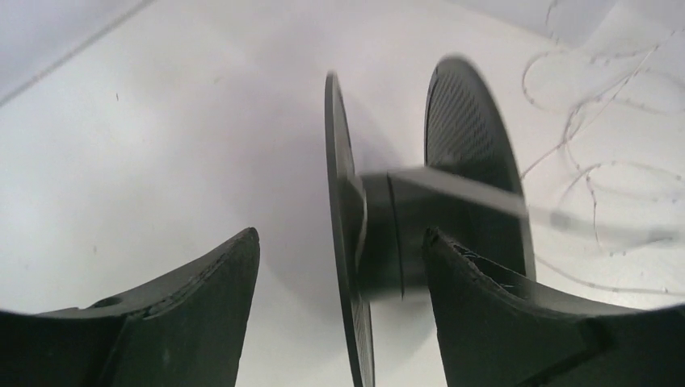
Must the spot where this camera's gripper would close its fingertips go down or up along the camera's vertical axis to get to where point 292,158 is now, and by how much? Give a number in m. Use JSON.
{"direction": "up", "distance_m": 0.055}

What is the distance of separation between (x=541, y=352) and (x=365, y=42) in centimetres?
39.3

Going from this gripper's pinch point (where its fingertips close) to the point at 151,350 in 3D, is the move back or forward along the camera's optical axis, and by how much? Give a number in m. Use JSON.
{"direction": "back", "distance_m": 0.083}

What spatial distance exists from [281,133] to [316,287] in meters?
0.16

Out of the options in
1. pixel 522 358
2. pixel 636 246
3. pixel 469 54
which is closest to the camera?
pixel 522 358

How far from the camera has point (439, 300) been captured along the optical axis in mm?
123

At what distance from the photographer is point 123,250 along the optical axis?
342 millimetres

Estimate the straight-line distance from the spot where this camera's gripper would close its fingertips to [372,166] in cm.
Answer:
20.0

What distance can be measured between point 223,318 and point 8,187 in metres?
0.44

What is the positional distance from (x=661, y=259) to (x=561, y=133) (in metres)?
0.13

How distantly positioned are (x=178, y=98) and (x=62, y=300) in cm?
23.8

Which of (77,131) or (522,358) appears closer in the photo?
(522,358)

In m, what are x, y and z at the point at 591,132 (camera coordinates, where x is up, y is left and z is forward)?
(0.059, -0.237, 0.329)

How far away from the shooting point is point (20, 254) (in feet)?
1.16

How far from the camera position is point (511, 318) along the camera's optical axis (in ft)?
0.23

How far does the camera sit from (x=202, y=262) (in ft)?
0.34

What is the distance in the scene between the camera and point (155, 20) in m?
0.45

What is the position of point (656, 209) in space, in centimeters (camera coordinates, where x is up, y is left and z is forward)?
(-1.3, -27.1, 29.9)

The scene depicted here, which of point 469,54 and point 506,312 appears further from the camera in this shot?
point 469,54

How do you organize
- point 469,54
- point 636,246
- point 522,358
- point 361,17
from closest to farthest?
point 522,358 < point 636,246 < point 469,54 < point 361,17

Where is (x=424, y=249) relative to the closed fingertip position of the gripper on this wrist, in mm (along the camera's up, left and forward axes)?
(-6, -35, -3)

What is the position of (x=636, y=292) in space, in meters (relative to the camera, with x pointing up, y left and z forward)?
(-0.079, -0.238, 0.279)

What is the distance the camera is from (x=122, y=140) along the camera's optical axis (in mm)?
388

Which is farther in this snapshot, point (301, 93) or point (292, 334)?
point (301, 93)

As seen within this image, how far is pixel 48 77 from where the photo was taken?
1.421 ft

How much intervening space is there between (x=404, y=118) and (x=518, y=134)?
11.2 centimetres

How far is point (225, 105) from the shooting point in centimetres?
38.9
